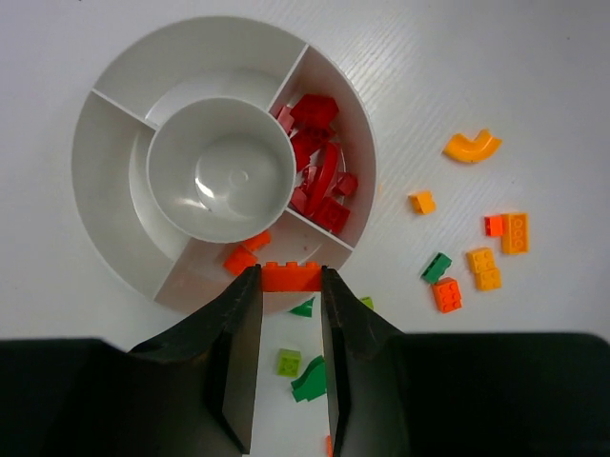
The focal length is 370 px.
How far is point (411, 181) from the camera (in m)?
0.286
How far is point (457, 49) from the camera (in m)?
0.280
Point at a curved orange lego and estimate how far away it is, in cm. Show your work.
Location: (462, 149)
Edge pixels: (443, 151), (502, 142)
Apparent size = sqrt((502 - 443)^2 + (151 - 142)^2) = 60 px
Actual size ≈ 4.6 cm
Distance from the camera = focal length * actual size / apparent size = 370 * 4.6 / 60 = 28.4 cm
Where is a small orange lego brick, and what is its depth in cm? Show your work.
Location: (291, 278)
Edge pixels: (291, 262), (291, 291)
Apparent size = 291 - 262 = 29 px
Actual size ≈ 1.2 cm
Distance from the camera = focal length * actual size / apparent size = 370 * 1.2 / 29 = 15.3 cm
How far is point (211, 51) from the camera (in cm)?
19.7
